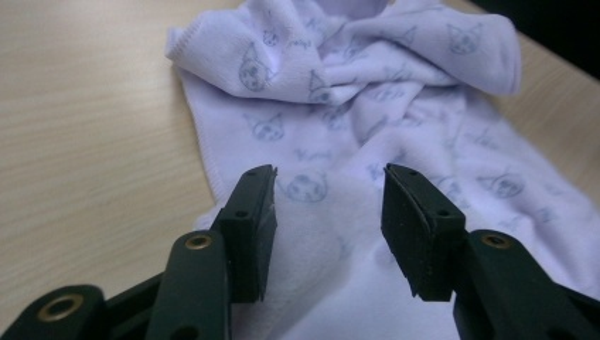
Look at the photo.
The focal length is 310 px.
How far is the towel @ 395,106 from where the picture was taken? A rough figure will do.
Around 23 cm.

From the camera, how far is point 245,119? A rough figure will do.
Around 21 cm.

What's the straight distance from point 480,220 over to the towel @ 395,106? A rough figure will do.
Around 10 cm.

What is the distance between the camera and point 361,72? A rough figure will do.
Around 24 cm.

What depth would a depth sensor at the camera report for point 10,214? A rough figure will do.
Around 14 cm.

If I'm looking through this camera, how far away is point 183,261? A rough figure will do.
Around 6 cm.

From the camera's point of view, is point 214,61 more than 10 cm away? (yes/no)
Yes.

